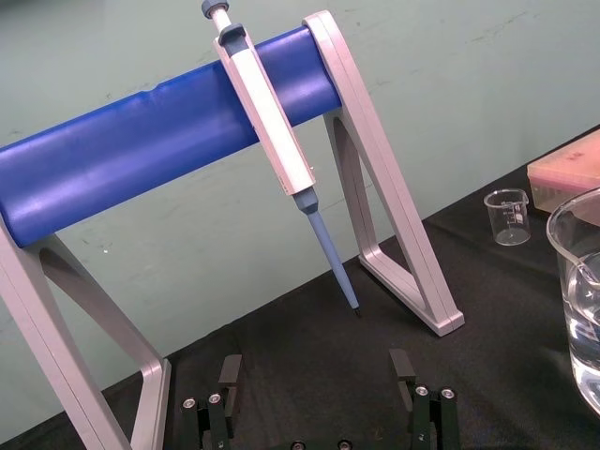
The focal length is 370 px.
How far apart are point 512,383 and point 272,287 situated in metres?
0.541

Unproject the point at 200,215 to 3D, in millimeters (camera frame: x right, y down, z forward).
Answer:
(-183, -18, 663)

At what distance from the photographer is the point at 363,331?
0.334 metres

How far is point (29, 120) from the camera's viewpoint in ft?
1.801

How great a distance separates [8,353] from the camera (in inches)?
25.39

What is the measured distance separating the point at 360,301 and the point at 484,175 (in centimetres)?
61.3

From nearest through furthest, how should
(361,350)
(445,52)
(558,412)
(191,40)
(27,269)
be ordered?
(558,412) < (27,269) < (361,350) < (191,40) < (445,52)

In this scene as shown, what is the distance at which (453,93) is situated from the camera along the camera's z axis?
75.0 cm

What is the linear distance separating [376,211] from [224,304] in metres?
0.359

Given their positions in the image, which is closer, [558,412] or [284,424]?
[558,412]

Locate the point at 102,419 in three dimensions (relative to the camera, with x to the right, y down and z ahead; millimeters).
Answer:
(-137, 133, 252)

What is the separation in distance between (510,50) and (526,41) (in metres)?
0.039

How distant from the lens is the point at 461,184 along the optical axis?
0.817 metres

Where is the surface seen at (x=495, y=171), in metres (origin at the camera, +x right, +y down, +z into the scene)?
(0.437, -0.123, 0.840)

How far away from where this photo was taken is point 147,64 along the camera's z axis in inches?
22.60

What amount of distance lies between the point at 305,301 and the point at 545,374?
0.768 feet

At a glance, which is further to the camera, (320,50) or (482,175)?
(482,175)

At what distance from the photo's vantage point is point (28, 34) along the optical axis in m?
0.520

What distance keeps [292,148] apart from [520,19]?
0.763m

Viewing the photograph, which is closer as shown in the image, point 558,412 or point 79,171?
point 558,412

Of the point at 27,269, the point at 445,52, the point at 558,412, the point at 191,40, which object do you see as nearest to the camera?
the point at 558,412

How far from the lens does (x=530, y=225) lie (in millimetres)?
355

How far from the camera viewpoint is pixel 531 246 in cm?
33.3
